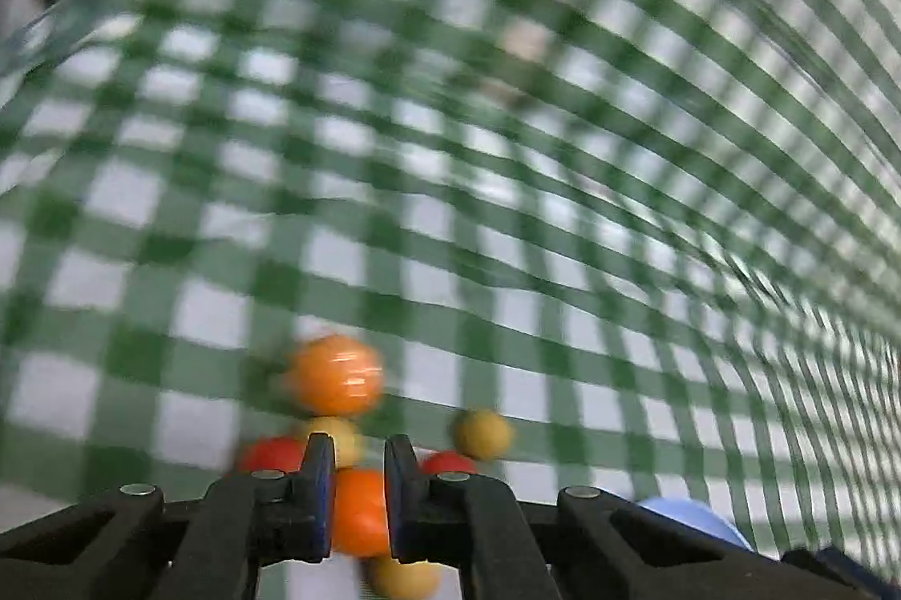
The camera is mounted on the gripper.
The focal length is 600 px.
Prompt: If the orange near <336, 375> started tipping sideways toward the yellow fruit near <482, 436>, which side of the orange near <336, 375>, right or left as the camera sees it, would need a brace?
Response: Right

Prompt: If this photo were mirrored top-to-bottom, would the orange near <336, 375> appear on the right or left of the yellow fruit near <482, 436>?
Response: Left

